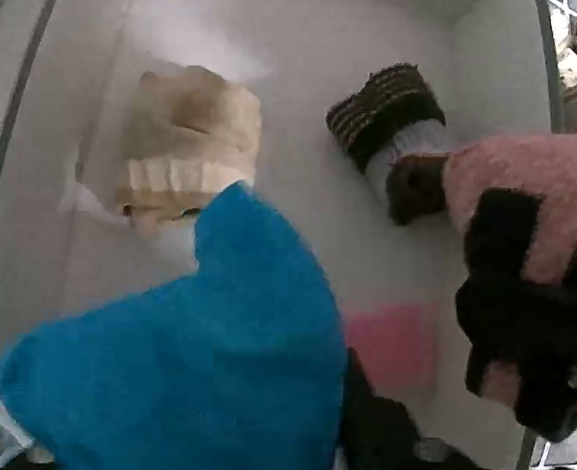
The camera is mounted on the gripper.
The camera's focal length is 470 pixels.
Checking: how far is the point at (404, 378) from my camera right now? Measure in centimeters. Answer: 23.3 cm
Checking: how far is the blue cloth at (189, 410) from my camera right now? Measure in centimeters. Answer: 8.6 cm
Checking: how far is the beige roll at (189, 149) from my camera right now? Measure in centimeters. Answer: 19.0 cm
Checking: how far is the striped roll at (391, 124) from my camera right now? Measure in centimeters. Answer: 20.6 cm
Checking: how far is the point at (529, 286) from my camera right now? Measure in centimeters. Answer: 8.5 cm
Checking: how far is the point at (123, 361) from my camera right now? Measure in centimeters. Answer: 9.0 cm
